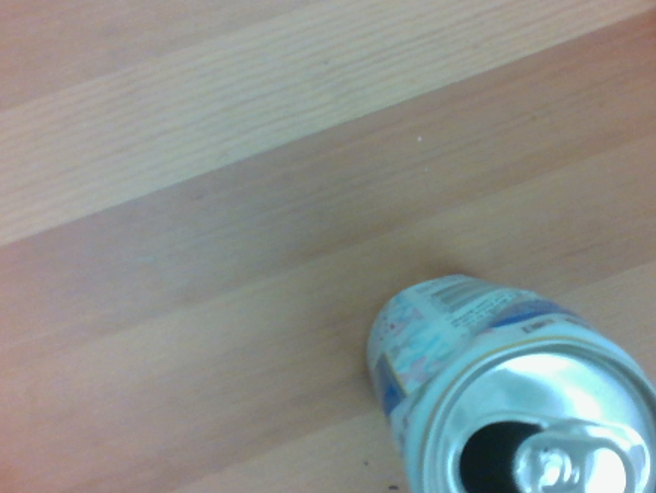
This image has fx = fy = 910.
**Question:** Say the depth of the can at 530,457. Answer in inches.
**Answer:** around 7.1 in

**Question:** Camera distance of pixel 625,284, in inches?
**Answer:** around 13.2 in

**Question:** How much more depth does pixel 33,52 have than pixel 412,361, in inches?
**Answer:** around 3.2 in

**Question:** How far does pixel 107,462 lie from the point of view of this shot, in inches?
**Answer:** around 12.9 in

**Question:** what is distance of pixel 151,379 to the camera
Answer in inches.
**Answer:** around 12.9 in

